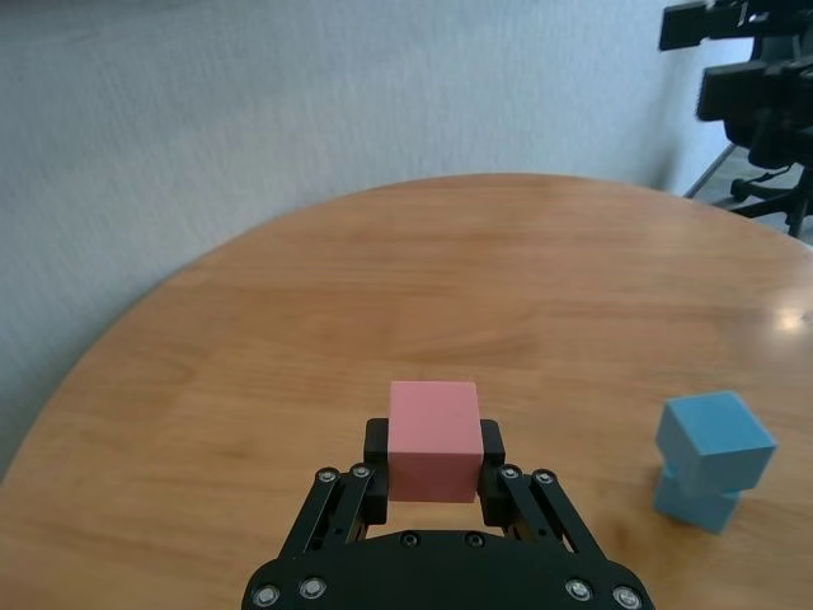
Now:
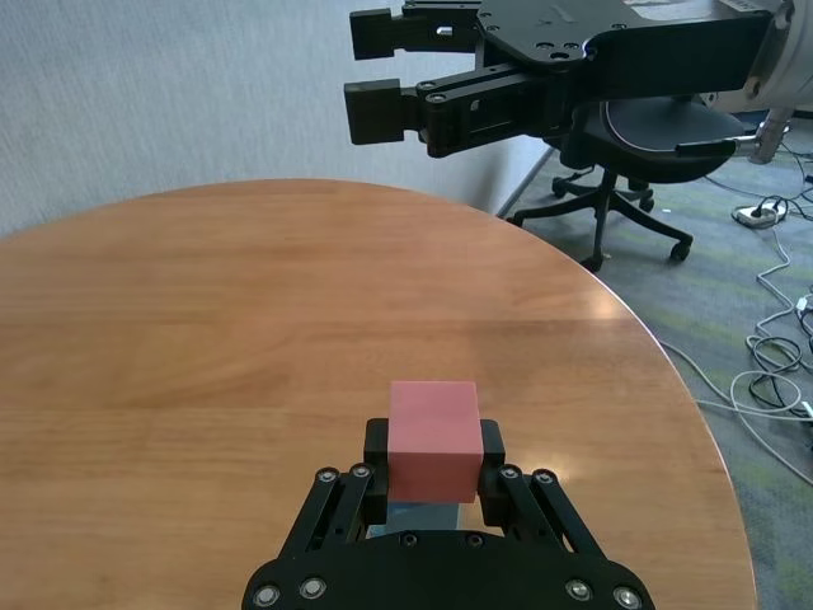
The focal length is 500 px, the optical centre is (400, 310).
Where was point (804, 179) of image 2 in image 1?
out of view
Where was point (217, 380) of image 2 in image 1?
[473, 344]
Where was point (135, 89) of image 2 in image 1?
[368, 96]
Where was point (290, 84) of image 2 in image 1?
[486, 87]
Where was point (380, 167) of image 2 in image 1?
[556, 166]
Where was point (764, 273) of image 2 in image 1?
out of view
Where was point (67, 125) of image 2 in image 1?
[319, 128]
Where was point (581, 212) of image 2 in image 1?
[771, 217]
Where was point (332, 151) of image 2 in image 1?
[515, 150]
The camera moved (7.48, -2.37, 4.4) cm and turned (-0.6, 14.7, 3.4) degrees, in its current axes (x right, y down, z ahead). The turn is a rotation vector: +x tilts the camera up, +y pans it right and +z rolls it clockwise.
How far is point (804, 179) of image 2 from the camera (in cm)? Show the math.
In image 1: out of view, so can't triangulate
Estimated depth ≈ 217.9 cm
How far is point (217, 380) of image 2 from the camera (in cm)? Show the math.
In image 1: (473, 344)
Lens distortion: small
Without the rotation = (473, 344) rotated by (0.6, -14.7, -3.4) degrees = (346, 338)
Disparity in x = 346 − 217 = 129 px
Pixels from centre = 346 − 400 = -54 px
Depth = (focal length × move right − pixels from centre × move ahead) / disparity = (500 × 7.48 − (-54) × 4.4) / 129 = (3740 − (-237.6)) / 129 = 3977.6 / 129 = 30.8 cm
